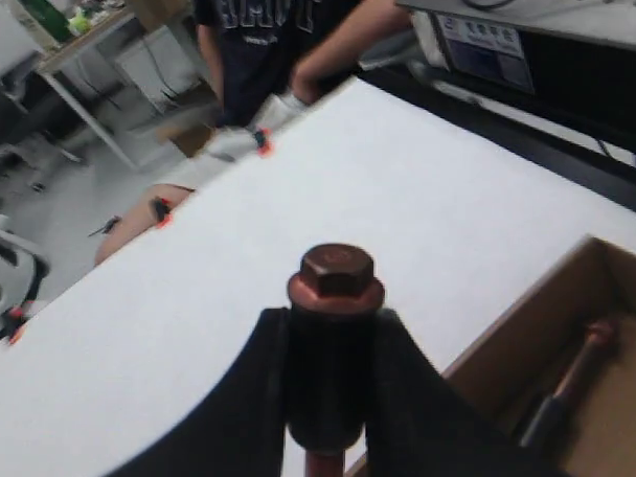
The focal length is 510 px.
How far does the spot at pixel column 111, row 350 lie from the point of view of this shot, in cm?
Depth: 45.9 centimetres.
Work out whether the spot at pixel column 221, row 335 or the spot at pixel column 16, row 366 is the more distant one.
The spot at pixel column 16, row 366 sits farther back.
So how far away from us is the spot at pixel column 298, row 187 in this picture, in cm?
I'd say 49.2 centimetres.
